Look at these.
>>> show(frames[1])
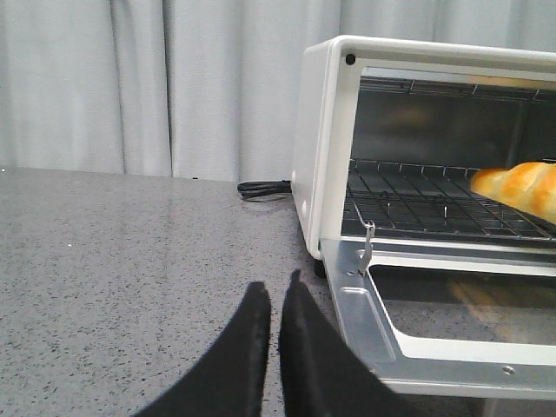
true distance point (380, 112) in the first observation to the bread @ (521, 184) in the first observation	0.207 meters
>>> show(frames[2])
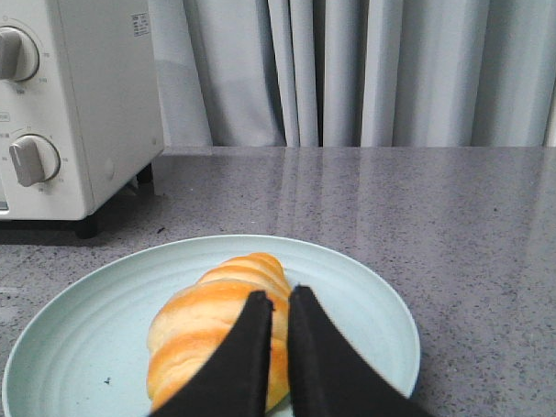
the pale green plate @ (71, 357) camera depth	0.239 meters
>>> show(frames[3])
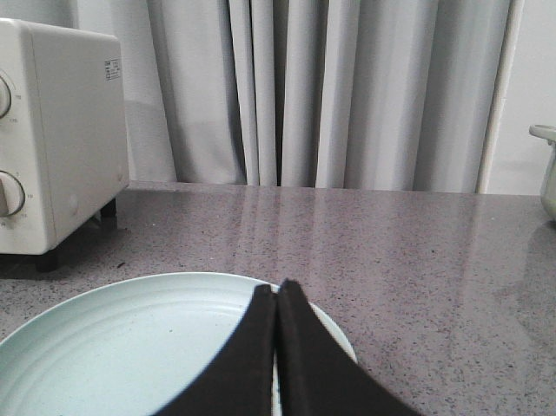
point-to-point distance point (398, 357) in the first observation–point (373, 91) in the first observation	0.295 meters
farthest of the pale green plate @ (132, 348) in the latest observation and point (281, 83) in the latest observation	point (281, 83) in the latest observation
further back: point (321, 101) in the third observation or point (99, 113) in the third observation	point (321, 101) in the third observation
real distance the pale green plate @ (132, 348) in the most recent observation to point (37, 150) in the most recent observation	0.168 meters
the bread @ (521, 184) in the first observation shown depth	0.348 meters
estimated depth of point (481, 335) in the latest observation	0.308 meters
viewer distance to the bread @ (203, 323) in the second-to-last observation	0.205 meters
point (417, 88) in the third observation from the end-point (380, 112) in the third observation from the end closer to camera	point (417, 88) in the third observation from the end
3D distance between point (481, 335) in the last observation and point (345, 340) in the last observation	0.117 meters
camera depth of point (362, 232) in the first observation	0.370 meters
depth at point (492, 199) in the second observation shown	0.454 meters
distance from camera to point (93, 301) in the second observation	0.278 meters
